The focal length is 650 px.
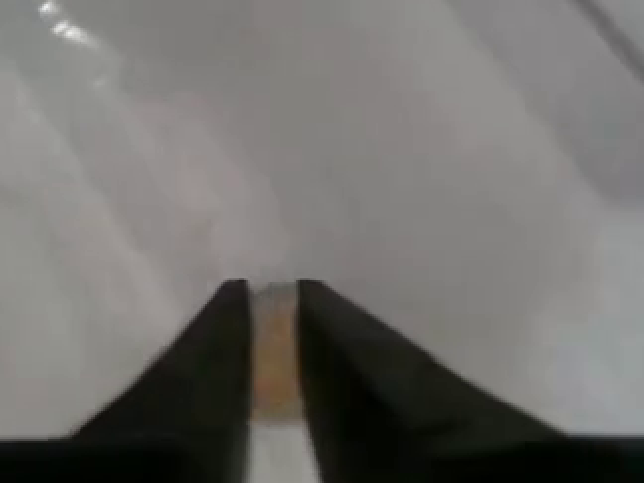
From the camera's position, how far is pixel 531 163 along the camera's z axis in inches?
9.63

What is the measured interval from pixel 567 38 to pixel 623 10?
0.85 inches

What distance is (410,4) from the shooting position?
0.247 meters

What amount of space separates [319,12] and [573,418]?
172mm

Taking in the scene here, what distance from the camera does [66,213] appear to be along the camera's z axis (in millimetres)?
245

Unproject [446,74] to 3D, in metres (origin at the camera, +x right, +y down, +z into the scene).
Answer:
(0.045, -0.062, 0.246)

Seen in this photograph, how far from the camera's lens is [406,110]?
24.6 centimetres

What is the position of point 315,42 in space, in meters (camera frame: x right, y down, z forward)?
(-0.003, -0.077, 0.247)

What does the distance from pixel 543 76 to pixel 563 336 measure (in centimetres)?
9.3

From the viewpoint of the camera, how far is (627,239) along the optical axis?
0.799 feet

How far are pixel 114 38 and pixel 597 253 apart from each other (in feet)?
0.650

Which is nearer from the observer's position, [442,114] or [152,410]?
[152,410]

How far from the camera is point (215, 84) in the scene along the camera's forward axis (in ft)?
0.809

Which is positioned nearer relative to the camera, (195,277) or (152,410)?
(152,410)

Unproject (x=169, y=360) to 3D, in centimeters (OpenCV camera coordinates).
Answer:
(-1.8, 1.4, 7.4)

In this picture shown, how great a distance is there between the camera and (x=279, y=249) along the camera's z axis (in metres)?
0.244

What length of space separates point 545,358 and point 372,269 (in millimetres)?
66

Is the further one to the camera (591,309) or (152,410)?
(591,309)

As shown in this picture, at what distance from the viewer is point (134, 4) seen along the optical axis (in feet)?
0.814

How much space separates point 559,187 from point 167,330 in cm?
15.2

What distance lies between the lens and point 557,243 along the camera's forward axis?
244 mm
